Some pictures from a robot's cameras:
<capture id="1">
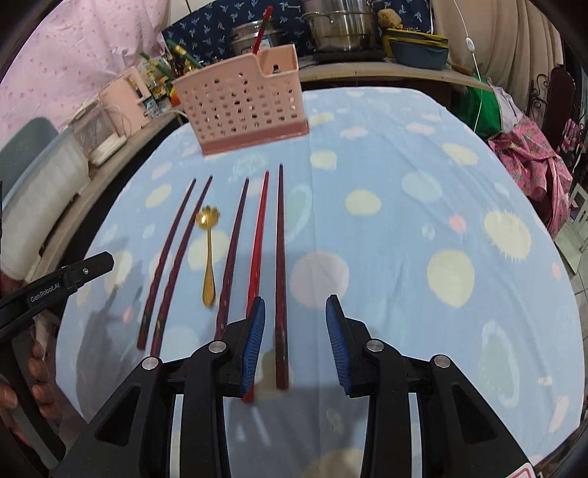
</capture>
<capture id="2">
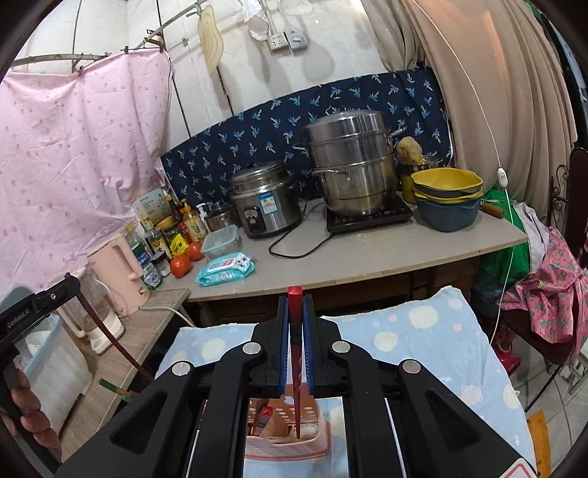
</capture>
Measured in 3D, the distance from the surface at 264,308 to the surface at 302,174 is 62.4 cm.
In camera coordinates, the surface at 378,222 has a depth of 67.4 cm.
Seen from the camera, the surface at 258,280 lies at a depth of 62.3 cm.
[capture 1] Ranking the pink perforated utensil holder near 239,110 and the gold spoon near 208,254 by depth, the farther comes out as the pink perforated utensil holder.
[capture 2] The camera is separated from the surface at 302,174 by 102.4 cm.
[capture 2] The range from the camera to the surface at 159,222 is 100.5 cm.
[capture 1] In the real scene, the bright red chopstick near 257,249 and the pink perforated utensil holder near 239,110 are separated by 22.7 cm, point to point.
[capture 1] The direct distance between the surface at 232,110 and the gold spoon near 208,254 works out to 21.8 cm.
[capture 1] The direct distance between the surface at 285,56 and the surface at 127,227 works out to 35.7 cm.
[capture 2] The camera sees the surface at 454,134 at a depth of 69.3 cm.
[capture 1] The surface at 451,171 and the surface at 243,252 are 24.6 cm apart.
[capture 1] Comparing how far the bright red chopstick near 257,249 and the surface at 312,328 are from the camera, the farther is the bright red chopstick near 257,249.
